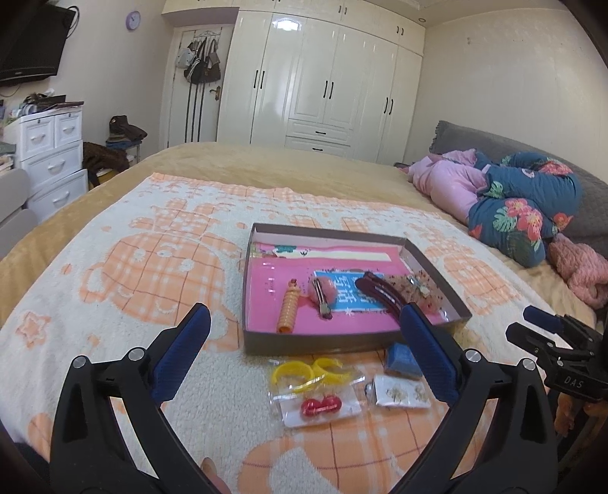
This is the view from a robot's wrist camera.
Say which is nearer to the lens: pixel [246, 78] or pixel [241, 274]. Pixel [241, 274]
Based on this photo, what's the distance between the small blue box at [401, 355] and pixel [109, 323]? Approx. 323 mm
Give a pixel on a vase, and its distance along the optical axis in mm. Not in view
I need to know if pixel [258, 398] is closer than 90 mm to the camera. No
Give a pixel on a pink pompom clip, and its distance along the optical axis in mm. [323, 295], 284 mm
